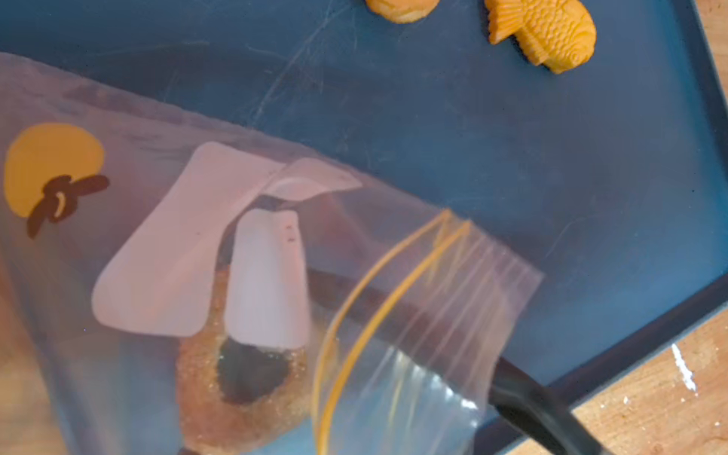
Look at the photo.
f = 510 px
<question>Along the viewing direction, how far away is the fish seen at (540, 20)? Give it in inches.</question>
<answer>10.2 in</answer>
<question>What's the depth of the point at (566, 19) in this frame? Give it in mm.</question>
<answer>264 mm</answer>
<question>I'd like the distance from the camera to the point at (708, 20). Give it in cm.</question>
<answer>36.3 cm</answer>
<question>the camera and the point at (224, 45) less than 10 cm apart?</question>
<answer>nope</answer>
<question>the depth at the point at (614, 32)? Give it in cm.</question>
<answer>31.0 cm</answer>
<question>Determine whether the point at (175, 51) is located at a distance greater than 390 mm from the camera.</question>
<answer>nope</answer>
